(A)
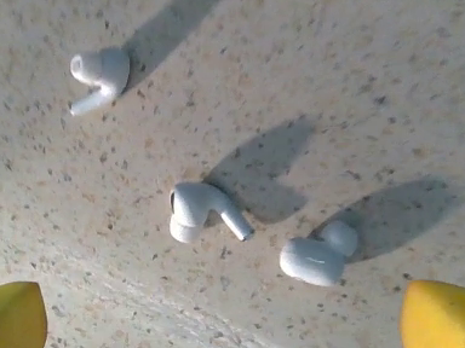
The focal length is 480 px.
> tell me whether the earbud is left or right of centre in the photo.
left
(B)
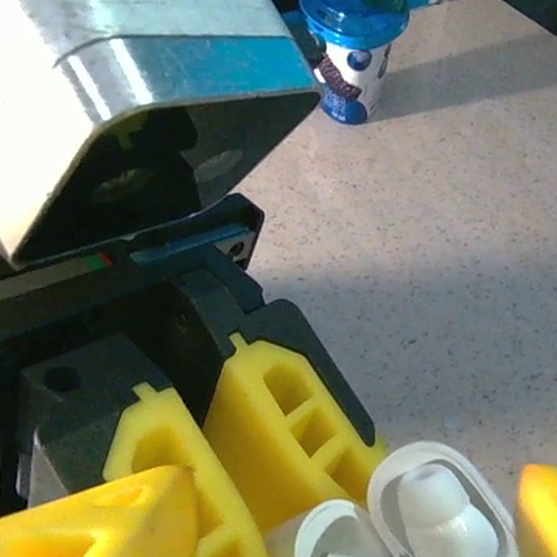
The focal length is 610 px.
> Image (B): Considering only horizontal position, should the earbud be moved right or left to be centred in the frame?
left
